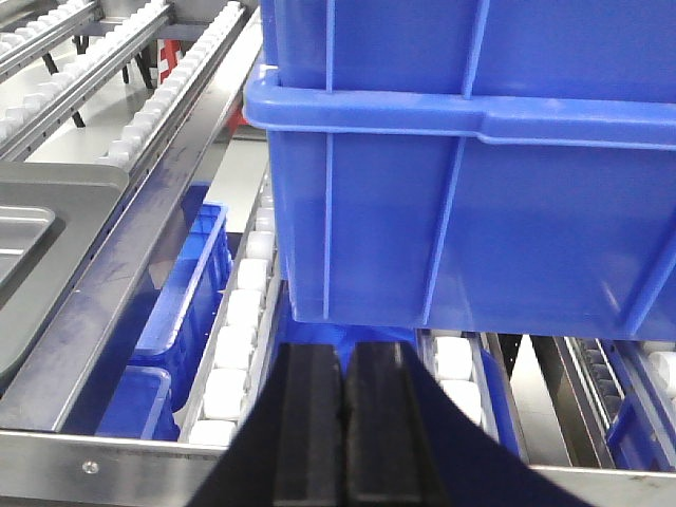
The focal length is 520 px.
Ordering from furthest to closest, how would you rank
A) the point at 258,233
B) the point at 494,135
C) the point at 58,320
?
the point at 258,233 → the point at 58,320 → the point at 494,135

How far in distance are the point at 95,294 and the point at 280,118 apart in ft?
0.666

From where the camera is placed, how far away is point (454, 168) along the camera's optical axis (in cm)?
27.4

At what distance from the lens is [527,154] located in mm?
264

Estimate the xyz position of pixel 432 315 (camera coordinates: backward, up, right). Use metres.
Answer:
(-0.360, -0.055, 0.066)

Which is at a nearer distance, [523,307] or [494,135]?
[494,135]

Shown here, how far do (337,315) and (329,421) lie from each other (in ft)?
0.907

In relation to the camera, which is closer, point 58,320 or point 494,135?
point 494,135

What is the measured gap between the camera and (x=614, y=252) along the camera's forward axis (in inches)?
12.37

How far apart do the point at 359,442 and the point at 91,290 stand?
1.100ft

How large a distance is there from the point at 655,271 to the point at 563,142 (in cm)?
13.1

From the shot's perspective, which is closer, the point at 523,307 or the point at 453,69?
the point at 453,69

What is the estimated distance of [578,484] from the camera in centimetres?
32.4

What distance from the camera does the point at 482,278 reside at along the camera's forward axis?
13.10 inches

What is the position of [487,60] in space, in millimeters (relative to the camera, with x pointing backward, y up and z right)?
(-249, 83, 71)

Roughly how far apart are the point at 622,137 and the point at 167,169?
0.384m

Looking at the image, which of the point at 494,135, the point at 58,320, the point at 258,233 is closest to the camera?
the point at 494,135

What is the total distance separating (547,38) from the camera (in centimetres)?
24.6

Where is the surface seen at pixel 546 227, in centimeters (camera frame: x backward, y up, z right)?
(-29.7, 0.5, 11.8)

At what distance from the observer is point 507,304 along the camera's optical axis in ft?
1.146

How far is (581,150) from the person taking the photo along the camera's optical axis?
0.872ft

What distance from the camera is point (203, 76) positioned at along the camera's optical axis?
789 millimetres

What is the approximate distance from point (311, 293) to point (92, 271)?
0.166 metres
